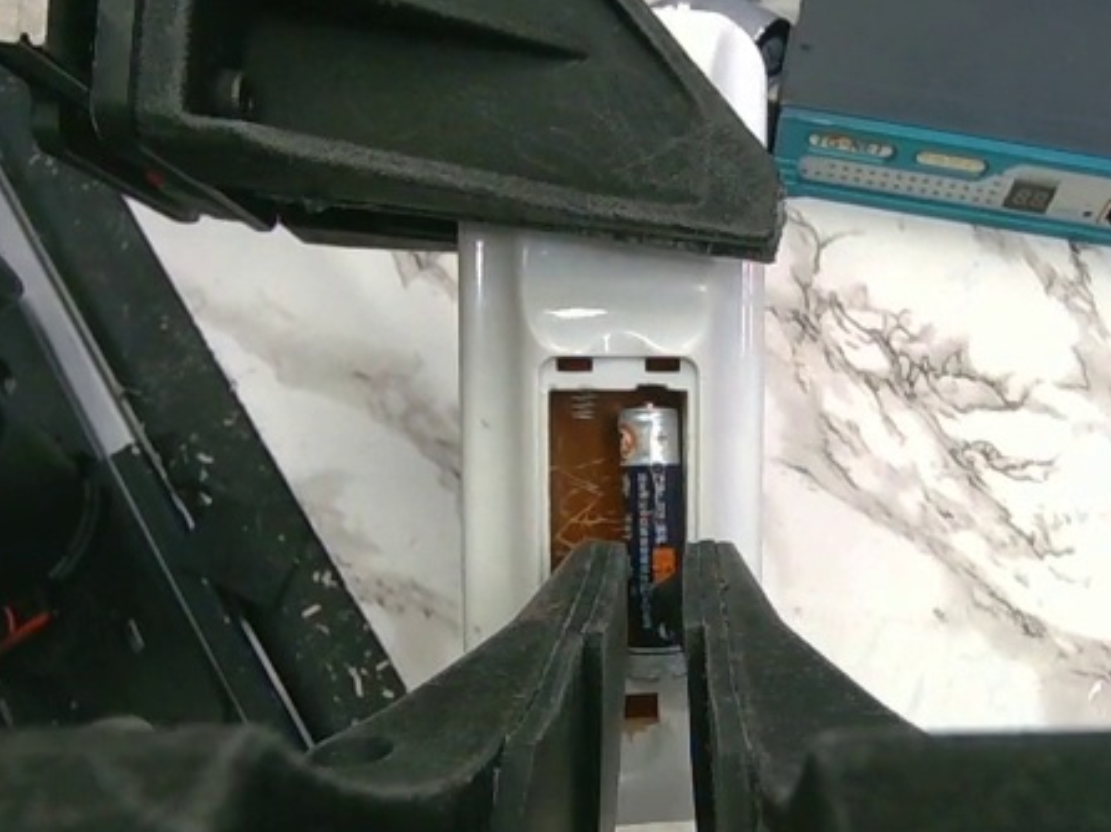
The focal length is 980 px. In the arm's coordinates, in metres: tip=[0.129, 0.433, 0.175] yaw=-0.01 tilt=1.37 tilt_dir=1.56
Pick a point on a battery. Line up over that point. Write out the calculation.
Battery: pixel (648, 432)
Spot straight below the gripper: (657, 575)
Gap right in the picture ~ -0.001 m
Gap up in the picture ~ 0.020 m
Picture right, in the arm's axes = (cos(yaw), sin(yaw)) = (cos(-0.01), sin(-0.01)) = (1.000, -0.010)
Picture up, in the arm's axes = (-sin(yaw), cos(yaw)) = (0.010, 1.000)
Move = gap right * picture right + gap up * picture up = -0.001 * (1.000, -0.010) + 0.020 * (0.010, 1.000) = (-0.001, 0.020) m
Target = tip + move = (0.129, 0.433) + (-0.001, 0.020) = (0.128, 0.453) m
Length of the move = sqrt((-0.001)**2 + 0.020**2) = 0.02002 m
Lined up to begin with (within 0.02 m)? 0.02002 >= 0.02, so no
